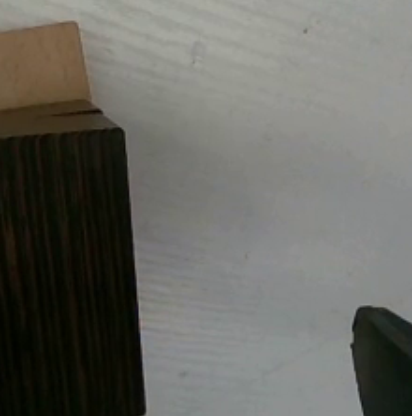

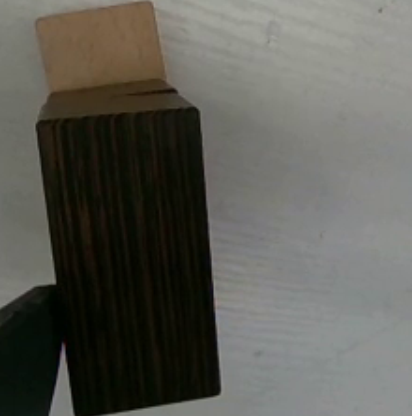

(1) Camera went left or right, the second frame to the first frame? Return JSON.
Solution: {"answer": "right"}
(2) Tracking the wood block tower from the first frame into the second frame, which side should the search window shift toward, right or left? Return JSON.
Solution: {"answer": "right"}
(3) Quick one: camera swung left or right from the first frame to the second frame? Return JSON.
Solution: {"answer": "left"}
